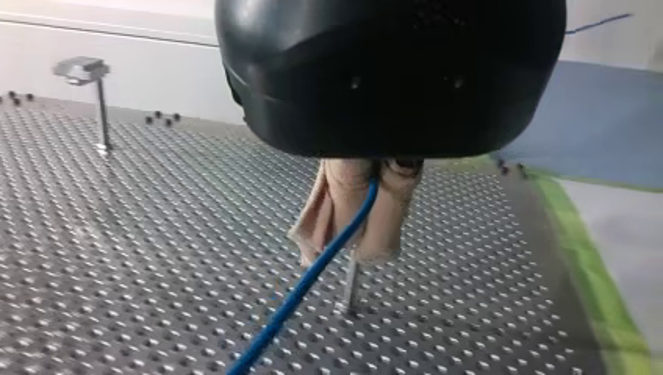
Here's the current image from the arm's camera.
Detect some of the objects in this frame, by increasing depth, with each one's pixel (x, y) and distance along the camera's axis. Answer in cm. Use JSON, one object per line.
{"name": "metal post", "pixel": [349, 300], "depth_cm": 37.7}
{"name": "metal post", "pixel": [102, 117], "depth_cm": 59.2}

